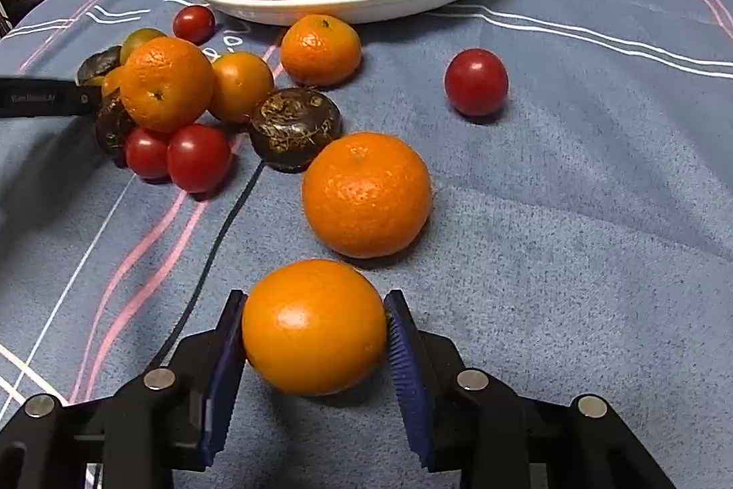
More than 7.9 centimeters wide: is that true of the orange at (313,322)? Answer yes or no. No.
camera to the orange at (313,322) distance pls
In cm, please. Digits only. 9.3
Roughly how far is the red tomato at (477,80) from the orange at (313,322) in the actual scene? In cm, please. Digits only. 13.1
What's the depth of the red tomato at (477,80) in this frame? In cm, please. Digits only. 16.8
